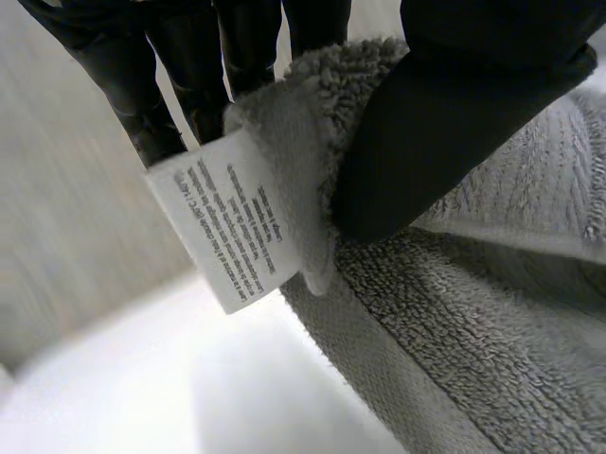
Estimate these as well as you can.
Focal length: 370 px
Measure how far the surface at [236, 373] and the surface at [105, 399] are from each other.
15.2 centimetres
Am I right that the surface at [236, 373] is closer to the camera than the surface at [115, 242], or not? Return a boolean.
True
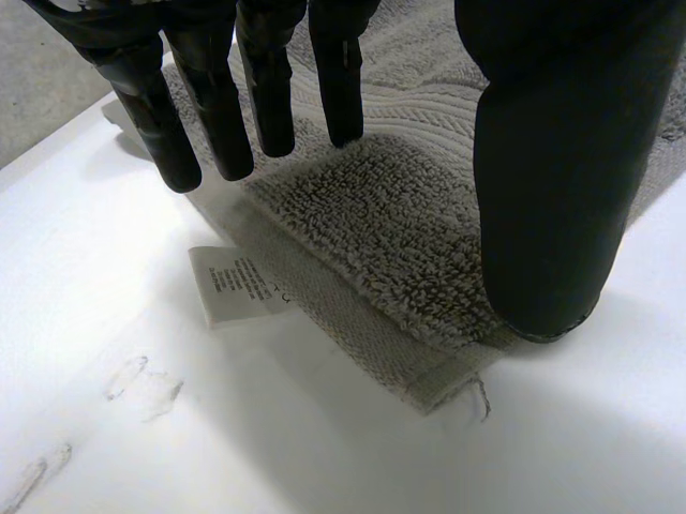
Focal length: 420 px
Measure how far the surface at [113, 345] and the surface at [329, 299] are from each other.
9.3 centimetres
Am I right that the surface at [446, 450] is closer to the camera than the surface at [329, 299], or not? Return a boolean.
True
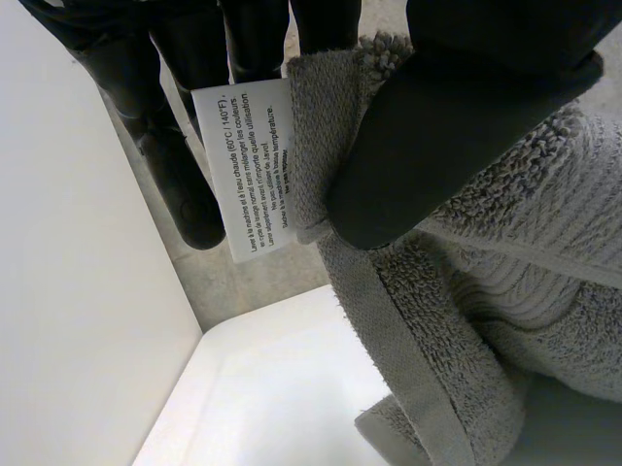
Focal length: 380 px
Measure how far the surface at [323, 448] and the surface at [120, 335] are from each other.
28.0 centimetres
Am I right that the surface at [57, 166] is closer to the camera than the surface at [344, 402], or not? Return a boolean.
False
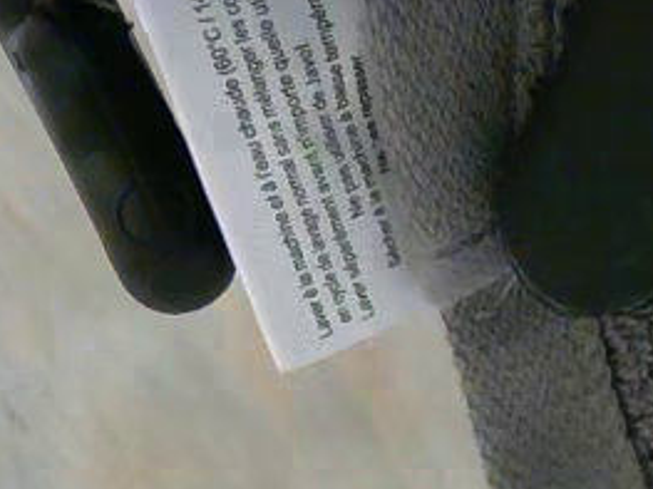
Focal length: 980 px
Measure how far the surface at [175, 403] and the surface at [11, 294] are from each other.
11.5 centimetres
